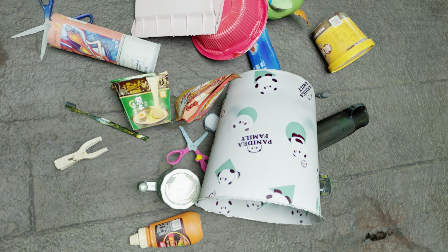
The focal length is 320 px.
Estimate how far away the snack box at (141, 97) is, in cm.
67.0
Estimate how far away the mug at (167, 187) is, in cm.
65.7
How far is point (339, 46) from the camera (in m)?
0.747
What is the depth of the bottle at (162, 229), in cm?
66.6
